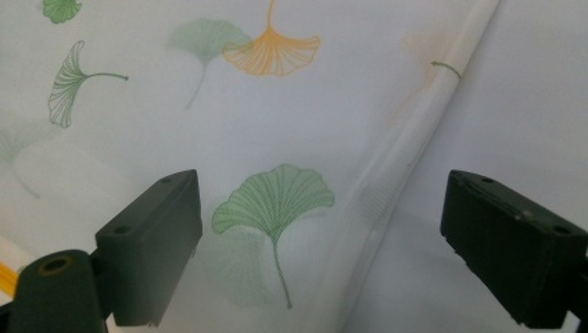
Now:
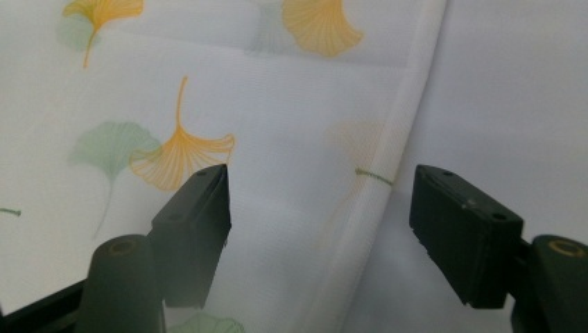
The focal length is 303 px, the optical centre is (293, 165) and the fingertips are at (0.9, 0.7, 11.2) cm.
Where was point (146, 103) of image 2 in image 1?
[239, 6]
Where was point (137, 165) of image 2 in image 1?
[230, 54]
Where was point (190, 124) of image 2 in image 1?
[280, 26]
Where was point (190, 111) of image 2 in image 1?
[280, 17]
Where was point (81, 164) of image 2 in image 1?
[178, 49]
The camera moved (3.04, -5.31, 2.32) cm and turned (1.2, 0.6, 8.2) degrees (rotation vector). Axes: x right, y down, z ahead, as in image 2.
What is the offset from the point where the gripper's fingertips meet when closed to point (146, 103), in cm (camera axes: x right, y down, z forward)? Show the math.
Same point in image 1: (239, 6)
Lens distortion: small
With the camera's turn undone = (239, 6) rotated by (-1.2, -0.6, -8.2) degrees = (215, 23)
Shift in y = 23 - 103 = -80 px
Pixels from centre = 23 - 165 = -142 px
Depth = (focal length * move down - pixels from centre * move ahead) / shift = (303 * (-5.31) - (-142) * 2.32) / (-80) = (-1608.93 - (-329.44)) / (-80) = -1279.49 / (-80) = 16.0 cm
Right of the camera = (x - centre x) * depth / focal length = (146 - 293) * 16.0 / 303 = -7.8 cm
Down from the camera = (y - centre y) * depth / focal length = (103 - 165) * 16.0 / 303 = -3.3 cm
From the fingertips = (right, down, depth) - fingertips = (-7.8, -3.3, 16.0) - (0.9, 0.7, 11.2) = (-8.7, -4.0, 4.8) cm
Is that point where the fingertips would close? no
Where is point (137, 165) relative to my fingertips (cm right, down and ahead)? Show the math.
Same point in image 1: (230, 54)
Lens distortion: small
With the camera's turn undone = (230, 54) rotated by (-1.2, -0.6, -8.2) degrees = (212, 71)
Shift in y = 71 - 165 = -94 px
Pixels from centre = 71 - 165 = -94 px
Depth = (focal length * move down - pixels from centre * move ahead) / shift = (303 * (-5.31) - (-94) * 2.32) / (-94) = (-1608.93 - (-218.08)) / (-94) = -1390.85 / (-94) = 14.8 cm
Right of the camera = (x - centre x) * depth / focal length = (137 - 293) * 14.8 / 303 = -7.6 cm
Down from the camera = (y - centre y) * depth / focal length = (165 - 165) * 14.8 / 303 = 0.0 cm
From the fingertips = (right, down, depth) - fingertips = (-7.6, 0.0, 14.8) - (0.9, 0.7, 11.2) = (-8.5, -0.7, 3.6) cm
Is that point where the fingertips would close? no
